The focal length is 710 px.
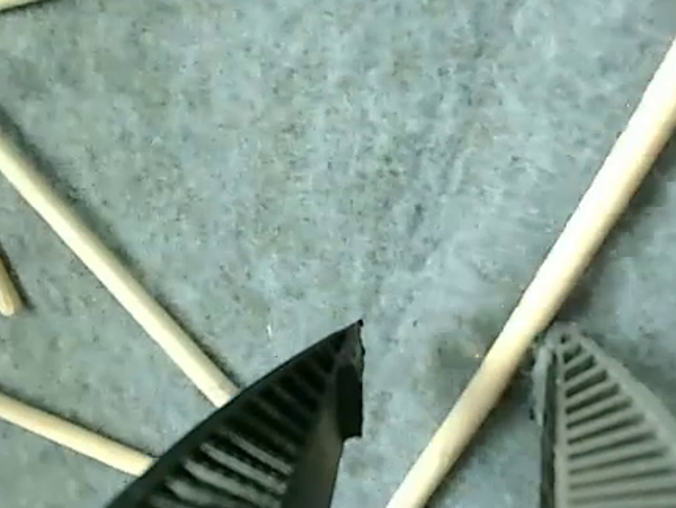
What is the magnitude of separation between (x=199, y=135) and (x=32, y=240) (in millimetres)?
81

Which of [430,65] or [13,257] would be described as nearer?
[430,65]

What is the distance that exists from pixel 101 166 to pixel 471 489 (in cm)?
12.6

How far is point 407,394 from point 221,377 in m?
0.056

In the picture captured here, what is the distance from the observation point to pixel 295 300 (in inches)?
6.96

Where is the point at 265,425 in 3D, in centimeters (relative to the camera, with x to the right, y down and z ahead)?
(-1.0, 2.5, 10.6)

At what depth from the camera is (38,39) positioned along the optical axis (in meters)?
0.192

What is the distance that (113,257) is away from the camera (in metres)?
0.204

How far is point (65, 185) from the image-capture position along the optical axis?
0.206 meters

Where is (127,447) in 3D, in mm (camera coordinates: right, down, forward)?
(-67, 62, 236)

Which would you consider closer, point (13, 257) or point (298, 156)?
point (298, 156)

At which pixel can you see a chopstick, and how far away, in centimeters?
(639, 154), 11.9 centimeters

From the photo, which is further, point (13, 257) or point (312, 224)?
point (13, 257)

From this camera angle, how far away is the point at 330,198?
0.162 meters

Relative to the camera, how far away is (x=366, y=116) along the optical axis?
0.150 metres

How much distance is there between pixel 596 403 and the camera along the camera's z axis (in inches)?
3.98

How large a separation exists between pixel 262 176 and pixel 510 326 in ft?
0.223

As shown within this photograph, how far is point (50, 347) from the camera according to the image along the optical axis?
9.40 inches
